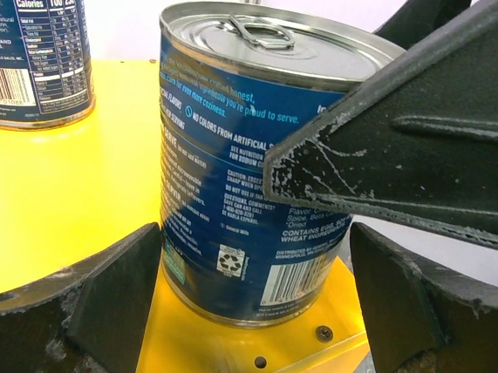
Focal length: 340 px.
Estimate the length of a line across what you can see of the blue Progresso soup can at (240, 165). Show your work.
Real size: about 12.8 cm
Edge pixels: (196, 310), (287, 12)
Size in the image = sqrt((287 - 196)^2 + (310 - 12)^2) = 312 px
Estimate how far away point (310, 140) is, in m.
0.081
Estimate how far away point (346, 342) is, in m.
0.153
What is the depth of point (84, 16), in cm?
23.1
